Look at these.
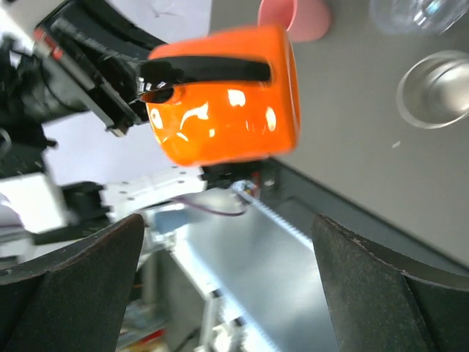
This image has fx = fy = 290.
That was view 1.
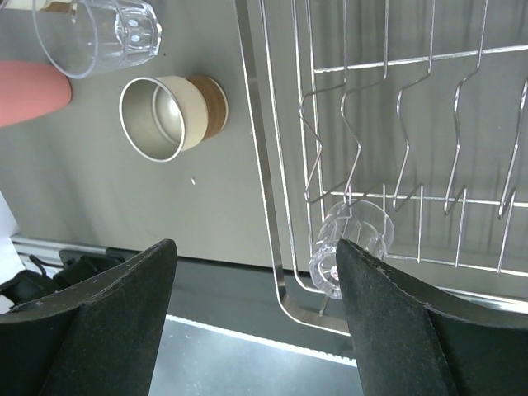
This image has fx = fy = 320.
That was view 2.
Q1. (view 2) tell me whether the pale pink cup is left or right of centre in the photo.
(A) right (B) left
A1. B

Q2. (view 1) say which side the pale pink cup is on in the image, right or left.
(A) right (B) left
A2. A

